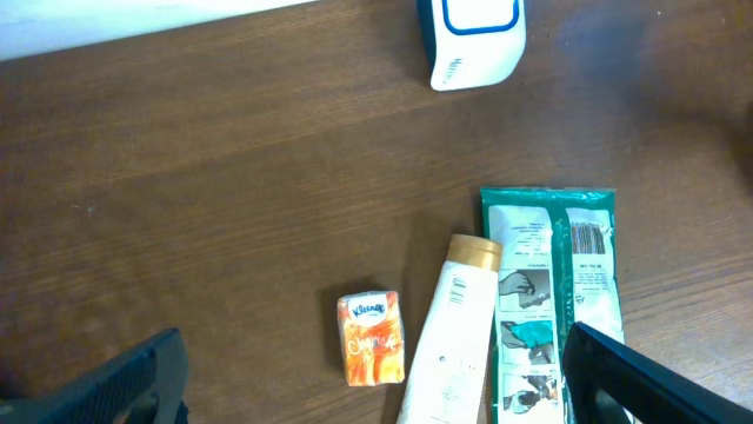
Can the hand, opened 1 inch, get around the orange box at (370, 318)?
(A) No (B) Yes
(A)
I'd like the real length of the orange box at (370, 318), please.
(A) 3.1 inches (B) 6.3 inches (C) 12.8 inches (D) 25.9 inches
(A)
Estimate depth: the barcode at (586, 231).
(A) 6.9 inches (B) 14.9 inches
(B)
Give the depth of the orange box at (370, 318) relative to the camera.
(A) 24.6 inches (B) 13.2 inches
(B)
